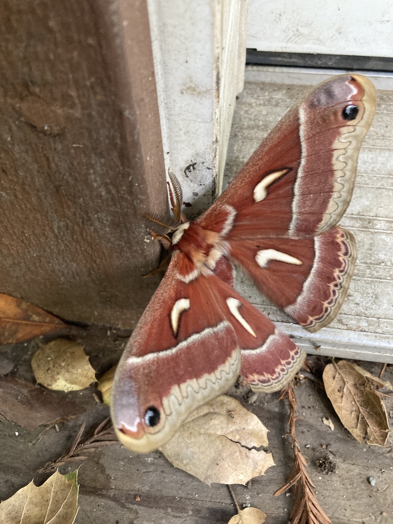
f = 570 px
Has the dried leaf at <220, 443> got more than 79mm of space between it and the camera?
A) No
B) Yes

B

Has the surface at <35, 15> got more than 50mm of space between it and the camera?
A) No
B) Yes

B

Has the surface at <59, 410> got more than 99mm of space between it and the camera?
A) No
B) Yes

B

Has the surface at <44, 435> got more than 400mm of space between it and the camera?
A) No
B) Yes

A

